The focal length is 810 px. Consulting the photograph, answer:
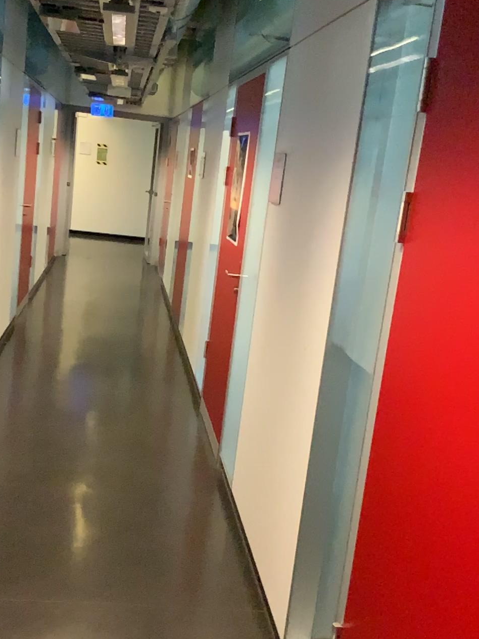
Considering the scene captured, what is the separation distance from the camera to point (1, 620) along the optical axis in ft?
8.97

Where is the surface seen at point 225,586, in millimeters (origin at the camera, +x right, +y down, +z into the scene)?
(-58, 1050, 3167)

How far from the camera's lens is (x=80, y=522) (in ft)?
11.6

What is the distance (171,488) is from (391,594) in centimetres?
229

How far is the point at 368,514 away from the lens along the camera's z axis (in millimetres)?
2058

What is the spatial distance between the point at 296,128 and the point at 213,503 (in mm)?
1839

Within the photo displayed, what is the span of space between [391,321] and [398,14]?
944 millimetres

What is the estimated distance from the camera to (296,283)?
323 centimetres

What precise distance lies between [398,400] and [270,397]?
4.66ft

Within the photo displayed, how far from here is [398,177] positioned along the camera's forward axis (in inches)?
91.7

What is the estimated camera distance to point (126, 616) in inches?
113

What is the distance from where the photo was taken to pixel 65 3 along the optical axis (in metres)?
3.83

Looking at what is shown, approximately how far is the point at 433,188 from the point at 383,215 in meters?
0.61

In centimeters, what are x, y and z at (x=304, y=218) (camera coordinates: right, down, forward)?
(25, -39, 312)

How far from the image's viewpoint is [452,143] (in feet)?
5.68

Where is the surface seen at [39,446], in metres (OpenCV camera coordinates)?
(-1.09, 0.69, 4.34)

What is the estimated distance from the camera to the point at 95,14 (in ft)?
13.2
